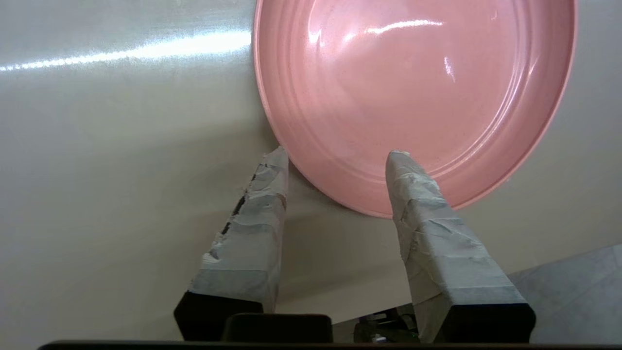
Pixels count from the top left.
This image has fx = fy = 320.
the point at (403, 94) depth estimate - 21 cm.
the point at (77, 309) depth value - 20 cm.
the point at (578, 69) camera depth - 25 cm.
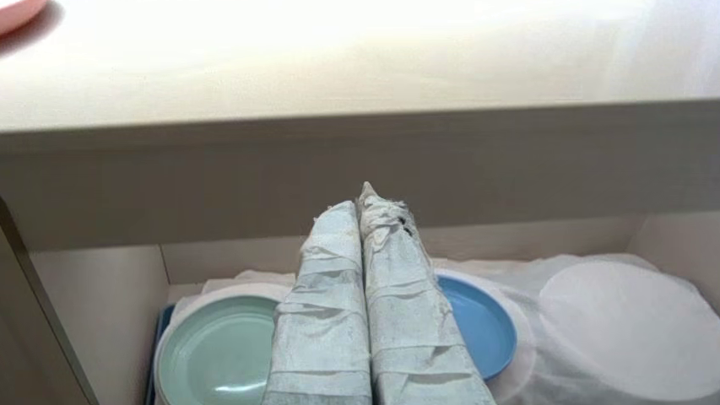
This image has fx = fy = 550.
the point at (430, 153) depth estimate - 35 cm.
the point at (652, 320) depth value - 77 cm.
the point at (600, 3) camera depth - 51 cm.
